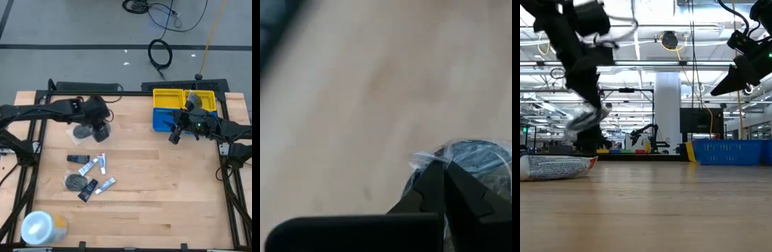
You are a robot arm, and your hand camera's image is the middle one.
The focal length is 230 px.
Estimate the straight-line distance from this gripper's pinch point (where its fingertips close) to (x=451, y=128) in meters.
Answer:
0.12

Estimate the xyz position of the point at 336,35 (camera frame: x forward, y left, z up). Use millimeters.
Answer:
(266, 54, 102)

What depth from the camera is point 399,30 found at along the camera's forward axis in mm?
252

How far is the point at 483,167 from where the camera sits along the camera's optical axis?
0.365 ft

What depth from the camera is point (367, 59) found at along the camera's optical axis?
0.25m

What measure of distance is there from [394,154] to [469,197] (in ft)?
0.53

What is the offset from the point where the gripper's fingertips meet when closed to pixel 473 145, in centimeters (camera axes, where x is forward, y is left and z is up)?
(1.0, -2.0, 0.9)

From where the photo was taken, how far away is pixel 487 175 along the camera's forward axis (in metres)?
0.11

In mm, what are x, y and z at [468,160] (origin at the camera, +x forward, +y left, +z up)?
(112, -43, -18)

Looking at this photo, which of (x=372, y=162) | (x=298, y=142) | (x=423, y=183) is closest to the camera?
(x=423, y=183)

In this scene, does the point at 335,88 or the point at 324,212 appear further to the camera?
the point at 335,88

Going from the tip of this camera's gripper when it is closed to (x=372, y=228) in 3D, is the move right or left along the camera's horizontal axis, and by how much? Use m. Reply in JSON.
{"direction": "left", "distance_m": 0.029}

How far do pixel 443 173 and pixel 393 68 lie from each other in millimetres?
177

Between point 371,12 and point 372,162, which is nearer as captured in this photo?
point 372,162

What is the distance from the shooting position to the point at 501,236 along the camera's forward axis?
41mm

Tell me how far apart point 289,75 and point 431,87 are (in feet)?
0.51

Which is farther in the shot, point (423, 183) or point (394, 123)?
point (394, 123)

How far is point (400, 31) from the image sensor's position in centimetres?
25.2

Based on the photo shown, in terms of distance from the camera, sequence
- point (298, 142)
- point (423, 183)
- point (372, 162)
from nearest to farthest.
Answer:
point (423, 183) → point (372, 162) → point (298, 142)

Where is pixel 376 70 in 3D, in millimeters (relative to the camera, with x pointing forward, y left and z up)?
(249, 9, 60)

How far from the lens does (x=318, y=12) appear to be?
276 millimetres

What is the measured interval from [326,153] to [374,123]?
0.06 m

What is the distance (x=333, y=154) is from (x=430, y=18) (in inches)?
7.10

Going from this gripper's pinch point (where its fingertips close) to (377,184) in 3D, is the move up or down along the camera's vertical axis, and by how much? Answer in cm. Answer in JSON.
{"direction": "down", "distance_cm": 3.7}

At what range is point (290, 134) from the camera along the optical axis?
254 millimetres

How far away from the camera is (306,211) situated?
0.771 feet

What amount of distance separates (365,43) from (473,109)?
0.454ft
